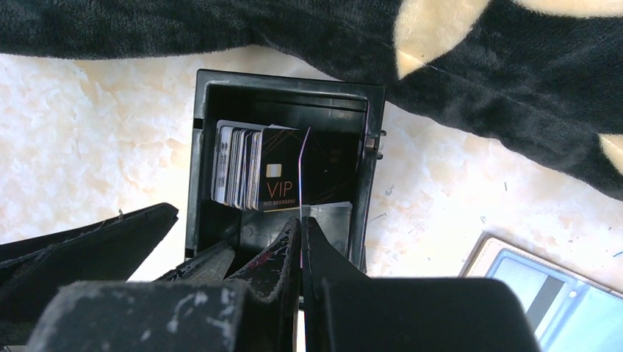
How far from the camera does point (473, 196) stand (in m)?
0.258

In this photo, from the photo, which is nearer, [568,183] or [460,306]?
[460,306]

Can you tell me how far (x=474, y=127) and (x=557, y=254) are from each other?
5.43 inches

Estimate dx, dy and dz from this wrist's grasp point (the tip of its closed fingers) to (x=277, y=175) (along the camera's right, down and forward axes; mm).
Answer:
(-18, -22, 58)

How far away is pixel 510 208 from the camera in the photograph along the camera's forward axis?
25.5 cm

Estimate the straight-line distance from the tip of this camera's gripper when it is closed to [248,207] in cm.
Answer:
6.9

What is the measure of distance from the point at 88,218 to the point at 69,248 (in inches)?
9.34

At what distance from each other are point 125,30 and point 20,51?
58 mm

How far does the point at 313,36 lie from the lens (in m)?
0.203

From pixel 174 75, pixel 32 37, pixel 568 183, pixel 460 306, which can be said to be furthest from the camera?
pixel 174 75

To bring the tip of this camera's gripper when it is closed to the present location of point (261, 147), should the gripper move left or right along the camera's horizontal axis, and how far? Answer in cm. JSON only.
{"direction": "left", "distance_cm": 2.7}

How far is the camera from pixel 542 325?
0.260 meters

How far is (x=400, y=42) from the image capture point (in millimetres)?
187

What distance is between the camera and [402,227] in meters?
0.271

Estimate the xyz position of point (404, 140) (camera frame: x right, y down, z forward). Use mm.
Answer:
(76, -31, 262)

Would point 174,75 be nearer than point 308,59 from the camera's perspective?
No

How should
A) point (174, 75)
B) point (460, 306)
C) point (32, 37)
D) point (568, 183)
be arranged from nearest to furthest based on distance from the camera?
1. point (460, 306)
2. point (32, 37)
3. point (568, 183)
4. point (174, 75)

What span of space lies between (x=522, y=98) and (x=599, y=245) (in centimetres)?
15.5

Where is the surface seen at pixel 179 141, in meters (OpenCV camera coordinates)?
(-0.123, -0.034, 0.294)

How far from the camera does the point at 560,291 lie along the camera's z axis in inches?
9.96

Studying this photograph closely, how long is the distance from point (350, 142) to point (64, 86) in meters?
0.285

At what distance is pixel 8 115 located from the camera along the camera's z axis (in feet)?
1.049

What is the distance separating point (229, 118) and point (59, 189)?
0.230 m

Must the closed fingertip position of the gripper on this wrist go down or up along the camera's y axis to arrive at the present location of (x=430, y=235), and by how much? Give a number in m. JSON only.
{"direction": "down", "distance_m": 0.028}

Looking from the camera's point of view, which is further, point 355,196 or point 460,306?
point 355,196

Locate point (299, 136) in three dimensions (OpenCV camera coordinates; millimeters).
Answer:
(-8, -27, 211)

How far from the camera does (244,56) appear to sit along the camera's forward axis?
0.274 metres
